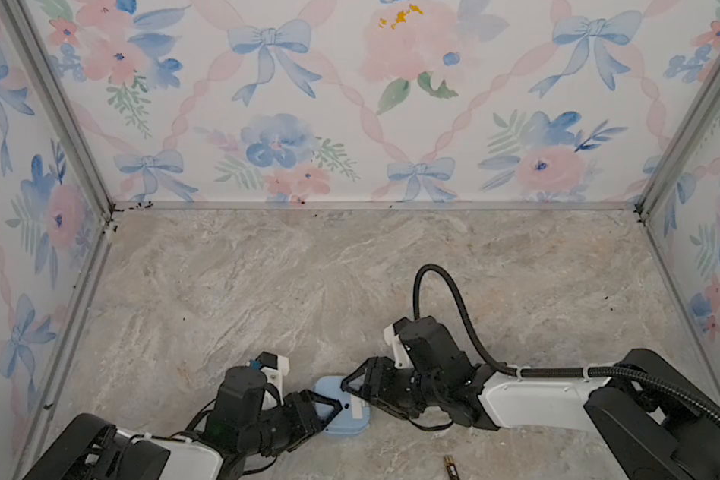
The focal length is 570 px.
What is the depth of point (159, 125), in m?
1.113
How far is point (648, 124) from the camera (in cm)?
111.6
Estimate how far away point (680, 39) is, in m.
0.984
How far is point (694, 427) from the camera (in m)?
0.508
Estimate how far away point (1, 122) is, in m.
0.914
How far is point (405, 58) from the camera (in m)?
1.011
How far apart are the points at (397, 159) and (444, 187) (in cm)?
13.5
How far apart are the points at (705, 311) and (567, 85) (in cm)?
50.5
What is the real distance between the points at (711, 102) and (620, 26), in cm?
23.7
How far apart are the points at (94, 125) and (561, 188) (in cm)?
98.7
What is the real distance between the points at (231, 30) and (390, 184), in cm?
45.3
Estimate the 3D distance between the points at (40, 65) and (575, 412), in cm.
98.7
